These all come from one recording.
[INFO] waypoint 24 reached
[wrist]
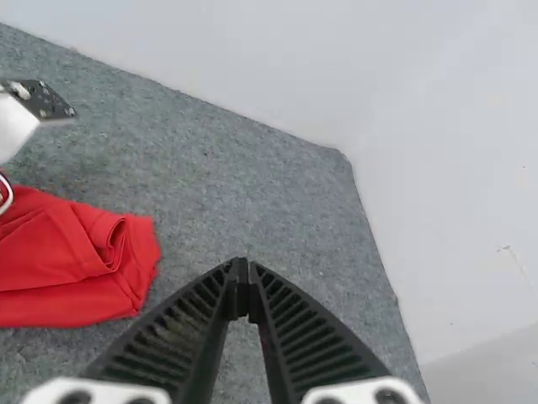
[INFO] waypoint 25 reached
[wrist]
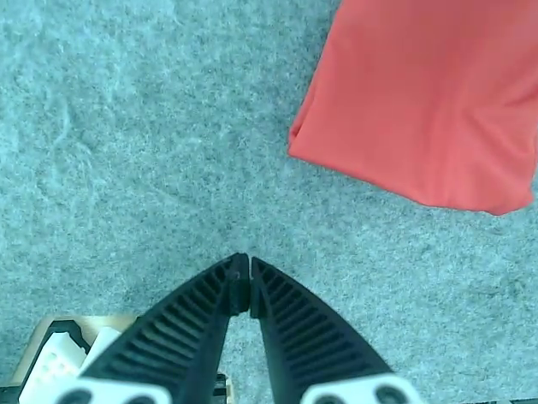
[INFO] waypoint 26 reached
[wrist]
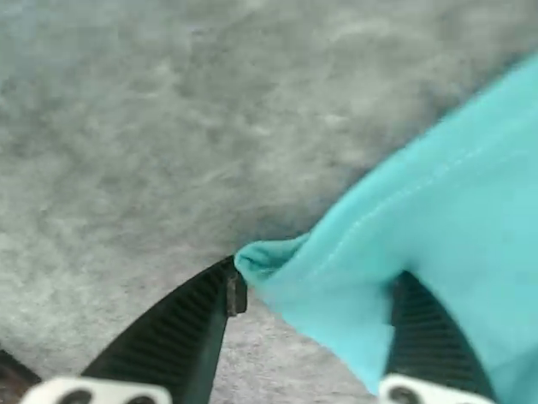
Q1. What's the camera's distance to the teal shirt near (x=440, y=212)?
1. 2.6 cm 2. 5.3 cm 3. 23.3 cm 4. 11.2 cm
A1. 4

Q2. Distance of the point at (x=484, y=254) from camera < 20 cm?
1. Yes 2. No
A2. 1

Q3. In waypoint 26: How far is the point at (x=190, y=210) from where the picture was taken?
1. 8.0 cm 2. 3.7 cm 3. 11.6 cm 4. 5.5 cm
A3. 3

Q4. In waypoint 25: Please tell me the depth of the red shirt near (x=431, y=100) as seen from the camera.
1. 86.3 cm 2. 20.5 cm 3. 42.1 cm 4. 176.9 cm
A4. 2

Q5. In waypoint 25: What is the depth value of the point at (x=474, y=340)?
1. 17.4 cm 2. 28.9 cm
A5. 2

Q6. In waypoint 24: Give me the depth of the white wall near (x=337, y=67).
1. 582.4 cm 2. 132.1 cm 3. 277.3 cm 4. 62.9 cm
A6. 4

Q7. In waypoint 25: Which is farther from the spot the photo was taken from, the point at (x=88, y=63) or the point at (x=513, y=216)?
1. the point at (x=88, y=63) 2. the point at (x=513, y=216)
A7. 2

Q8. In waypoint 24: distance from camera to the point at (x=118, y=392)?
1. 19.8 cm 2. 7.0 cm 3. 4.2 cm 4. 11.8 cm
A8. 2

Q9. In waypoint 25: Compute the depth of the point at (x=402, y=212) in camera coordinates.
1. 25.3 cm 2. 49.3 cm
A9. 1

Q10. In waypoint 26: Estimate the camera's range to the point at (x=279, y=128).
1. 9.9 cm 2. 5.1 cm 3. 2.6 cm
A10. 1

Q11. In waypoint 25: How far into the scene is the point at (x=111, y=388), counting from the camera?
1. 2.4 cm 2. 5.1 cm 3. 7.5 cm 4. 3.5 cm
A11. 3

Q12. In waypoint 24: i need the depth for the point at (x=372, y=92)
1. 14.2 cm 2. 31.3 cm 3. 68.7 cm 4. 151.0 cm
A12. 3

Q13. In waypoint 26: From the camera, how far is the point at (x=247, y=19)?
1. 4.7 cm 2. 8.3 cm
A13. 2

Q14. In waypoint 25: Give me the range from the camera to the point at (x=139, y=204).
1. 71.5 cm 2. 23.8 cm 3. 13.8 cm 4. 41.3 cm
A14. 2

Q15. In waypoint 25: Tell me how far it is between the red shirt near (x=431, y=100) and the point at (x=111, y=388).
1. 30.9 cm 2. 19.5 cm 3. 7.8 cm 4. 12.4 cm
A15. 2

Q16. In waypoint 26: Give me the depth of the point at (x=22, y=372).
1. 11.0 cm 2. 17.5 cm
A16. 2

